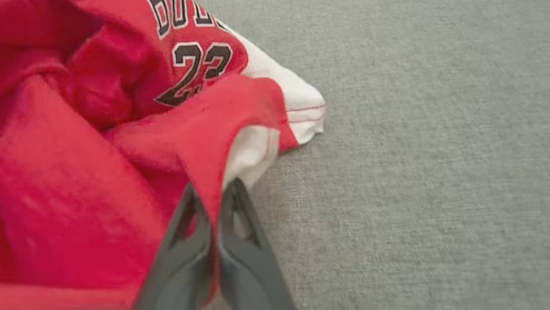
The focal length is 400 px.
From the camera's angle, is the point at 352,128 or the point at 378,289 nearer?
the point at 378,289

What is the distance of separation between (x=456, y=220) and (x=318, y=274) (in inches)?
2.09

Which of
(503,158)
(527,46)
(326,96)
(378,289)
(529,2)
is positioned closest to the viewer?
(378,289)

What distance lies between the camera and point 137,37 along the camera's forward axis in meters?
0.142

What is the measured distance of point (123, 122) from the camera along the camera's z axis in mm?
153

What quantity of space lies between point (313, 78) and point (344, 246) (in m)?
0.098

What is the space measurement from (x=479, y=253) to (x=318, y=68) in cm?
12.0

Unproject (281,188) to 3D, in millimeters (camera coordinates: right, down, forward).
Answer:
(2, 13, 160)

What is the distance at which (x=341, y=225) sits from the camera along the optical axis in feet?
0.483

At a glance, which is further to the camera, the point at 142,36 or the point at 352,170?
the point at 352,170

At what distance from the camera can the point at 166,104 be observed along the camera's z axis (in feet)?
0.523

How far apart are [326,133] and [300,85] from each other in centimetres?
2.4

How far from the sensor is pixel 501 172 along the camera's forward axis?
16.0cm

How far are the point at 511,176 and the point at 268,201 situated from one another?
9.1 cm

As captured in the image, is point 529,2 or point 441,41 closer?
point 441,41

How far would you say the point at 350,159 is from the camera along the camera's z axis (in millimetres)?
168

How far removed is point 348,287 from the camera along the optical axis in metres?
0.131

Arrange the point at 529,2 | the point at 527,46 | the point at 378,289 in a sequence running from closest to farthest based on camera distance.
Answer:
the point at 378,289 < the point at 527,46 < the point at 529,2

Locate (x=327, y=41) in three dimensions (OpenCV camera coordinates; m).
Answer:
(0.029, -0.064, 0.236)

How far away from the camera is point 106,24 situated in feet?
0.453

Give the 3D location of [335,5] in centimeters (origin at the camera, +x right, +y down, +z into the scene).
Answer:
(3.9, -9.9, 27.5)

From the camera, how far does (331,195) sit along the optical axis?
15.7 cm

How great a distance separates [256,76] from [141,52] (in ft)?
0.196
